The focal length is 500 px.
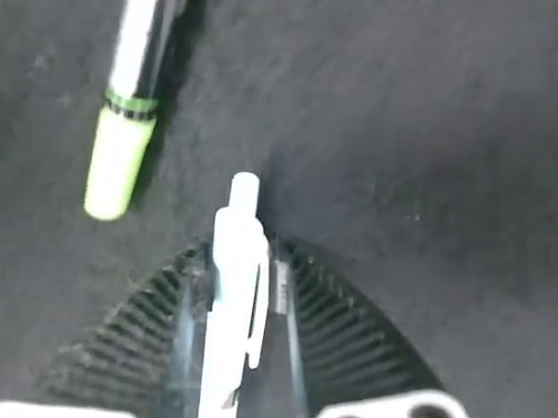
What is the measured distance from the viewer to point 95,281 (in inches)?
5.21

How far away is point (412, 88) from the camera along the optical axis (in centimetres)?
10.0

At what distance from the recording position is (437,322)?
13.2 cm

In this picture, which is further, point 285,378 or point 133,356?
point 285,378

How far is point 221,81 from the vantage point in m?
0.101

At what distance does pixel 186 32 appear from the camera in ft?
0.317

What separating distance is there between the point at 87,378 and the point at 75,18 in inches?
2.64

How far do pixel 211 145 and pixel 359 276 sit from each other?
0.050 m

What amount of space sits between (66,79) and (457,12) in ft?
0.257

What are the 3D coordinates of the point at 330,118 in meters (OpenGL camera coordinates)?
(0.011, 0.019, -0.104)

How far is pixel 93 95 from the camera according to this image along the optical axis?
105 millimetres

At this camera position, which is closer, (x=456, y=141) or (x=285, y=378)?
(x=456, y=141)

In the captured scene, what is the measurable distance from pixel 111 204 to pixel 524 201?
0.092 m

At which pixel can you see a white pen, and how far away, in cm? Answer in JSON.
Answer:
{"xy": [234, 308], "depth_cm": 12.5}

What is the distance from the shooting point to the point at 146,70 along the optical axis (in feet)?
0.314

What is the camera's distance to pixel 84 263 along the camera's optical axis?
0.424 feet

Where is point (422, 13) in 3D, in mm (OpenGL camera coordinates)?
(26, 36, -92)
